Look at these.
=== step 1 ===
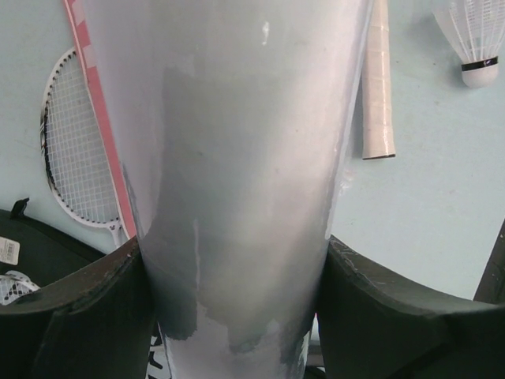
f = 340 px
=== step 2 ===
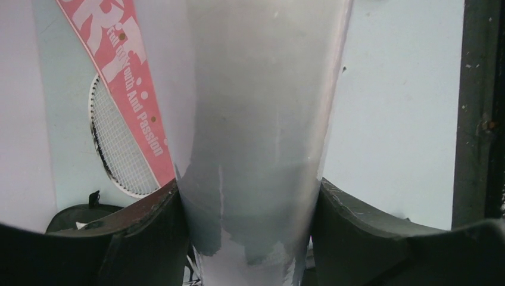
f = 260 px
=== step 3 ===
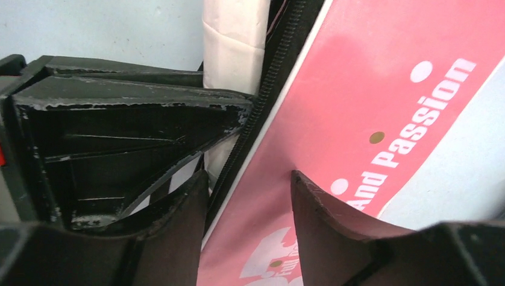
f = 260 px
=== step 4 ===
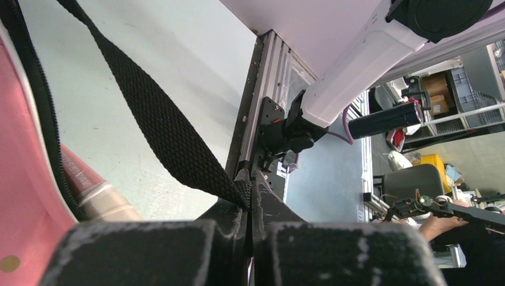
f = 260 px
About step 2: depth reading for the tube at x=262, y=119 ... 0.07 metres.
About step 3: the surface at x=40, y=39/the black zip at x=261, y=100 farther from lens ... The surface at x=40, y=39.
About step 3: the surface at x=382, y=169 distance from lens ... 0.16 metres.
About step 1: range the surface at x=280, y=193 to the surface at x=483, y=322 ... 0.04 metres.
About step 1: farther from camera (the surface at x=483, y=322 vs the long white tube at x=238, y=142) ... The long white tube at x=238, y=142.
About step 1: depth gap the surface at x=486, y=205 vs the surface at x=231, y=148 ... 0.25 metres.
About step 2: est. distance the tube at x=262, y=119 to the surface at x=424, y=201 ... 0.30 metres.
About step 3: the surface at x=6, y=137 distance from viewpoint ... 0.07 metres.
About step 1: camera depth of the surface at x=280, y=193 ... 0.08 metres.
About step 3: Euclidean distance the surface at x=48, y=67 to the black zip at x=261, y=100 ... 0.09 metres.
